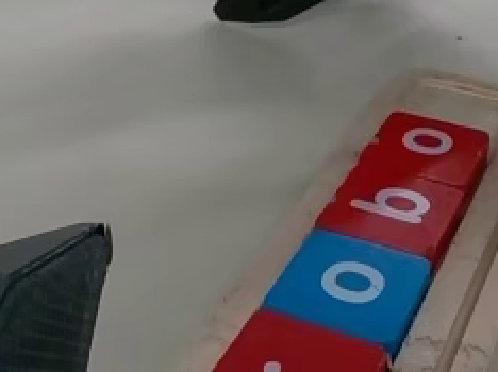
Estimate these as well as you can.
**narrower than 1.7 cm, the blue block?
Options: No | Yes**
No

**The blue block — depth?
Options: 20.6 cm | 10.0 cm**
20.6 cm

